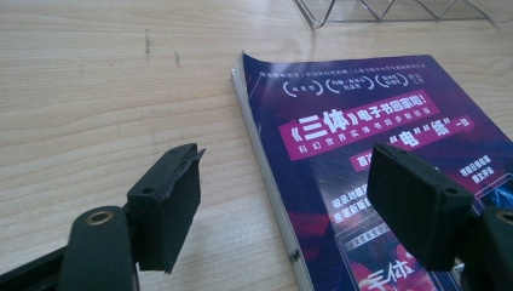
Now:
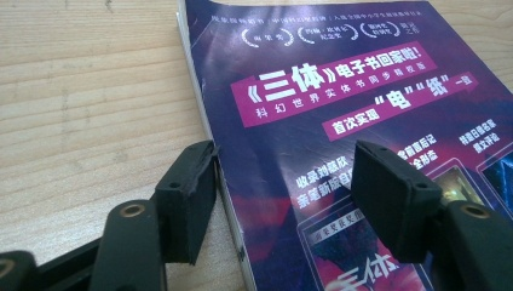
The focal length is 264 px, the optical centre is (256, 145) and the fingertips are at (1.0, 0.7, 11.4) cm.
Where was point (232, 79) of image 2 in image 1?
[279, 122]
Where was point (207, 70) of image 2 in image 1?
[261, 116]
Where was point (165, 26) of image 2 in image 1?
[221, 78]
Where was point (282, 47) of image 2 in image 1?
[315, 96]
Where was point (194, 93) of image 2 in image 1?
[248, 133]
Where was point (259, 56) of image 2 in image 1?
[297, 104]
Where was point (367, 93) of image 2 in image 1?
[383, 134]
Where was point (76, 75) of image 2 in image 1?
[160, 118]
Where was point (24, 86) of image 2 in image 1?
[125, 127]
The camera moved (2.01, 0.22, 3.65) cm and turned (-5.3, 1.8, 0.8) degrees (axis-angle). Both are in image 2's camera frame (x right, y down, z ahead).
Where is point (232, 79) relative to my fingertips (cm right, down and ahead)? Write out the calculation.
Match in image 1: (279, 122)
Lens distortion: small
Corrected for the turn = (279, 122) rotated by (5.3, -1.8, -0.8) degrees = (270, 97)
Parallax in x = 270 - 232 = 38 px
Pixels from centre = 270 - 256 = 14 px
Depth = (focal length * move right - pixels from centre * move ahead) / parallax = (264 * 2.01 - 14 * 3.65) / 38 = (530.64 - 51.1) / 38 = 479.54 / 38 = 12.6 cm
Right of the camera = (x - centre x) * depth / focal length = (232 - 256) * 12.6 / 264 = -1.1 cm
Down from the camera = (y - centre y) * depth / focal length = (79 - 145) * 12.6 / 264 = -3.1 cm
From the fingertips = (right, down, depth) - fingertips = (-1.1, -3.1, 12.6) - (1.0, 0.7, 11.4) = (-2.1, -3.8, 1.2) cm
Between the fingers? no
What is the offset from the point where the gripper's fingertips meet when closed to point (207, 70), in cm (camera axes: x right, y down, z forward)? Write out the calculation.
Match in image 1: (261, 116)
Lens distortion: small
Corrected for the turn = (261, 116) rotated by (5.3, -1.8, -0.8) degrees = (252, 91)
Parallax in x = 252 - 207 = 45 px
Pixels from centre = 252 - 256 = -4 px
Depth = (focal length * move right - pixels from centre * move ahead) / parallax = (264 * 2.01 - (-4) * 3.65) / 45 = (530.64 - (-14.6)) / 45 = 545.24 / 45 = 12.1 cm
Right of the camera = (x - centre x) * depth / focal length = (207 - 256) * 12.1 / 264 = -2.2 cm
Down from the camera = (y - centre y) * depth / focal length = (70 - 145) * 12.1 / 264 = -3.4 cm
From the fingertips = (right, down, depth) - fingertips = (-2.2, -3.4, 12.1) - (1.0, 0.7, 11.4) = (-3.2, -4.1, 0.7) cm
Between the fingers? no
